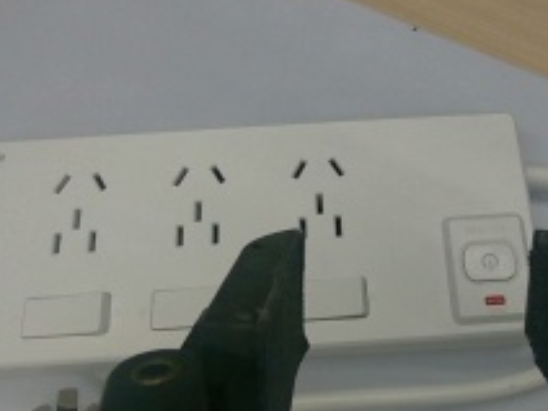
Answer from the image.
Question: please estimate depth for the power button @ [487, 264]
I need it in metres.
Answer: About 0.183 m from the camera.

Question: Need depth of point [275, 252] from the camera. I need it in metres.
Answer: Around 0.095 m.

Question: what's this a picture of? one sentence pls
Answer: A white power strip on a pale surface, with dark gripper fingers in front of it.

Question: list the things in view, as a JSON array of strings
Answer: ["white power strip", "power outlets", "power button", "red indicator", "white cable", "dark gripper fingers", "light grey surface", "wood-coloured surface"]

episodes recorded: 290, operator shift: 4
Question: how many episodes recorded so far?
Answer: 290 episodes

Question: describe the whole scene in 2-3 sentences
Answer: A white multi-outlet power strip lies across a light grey surface, with a power button and a small red indicator at its right end. Dark gripper fingers reach in from the bottom and right edges, partly covering the strip. A white cable is visible and a wood-coloured surface shows in the top right corner.

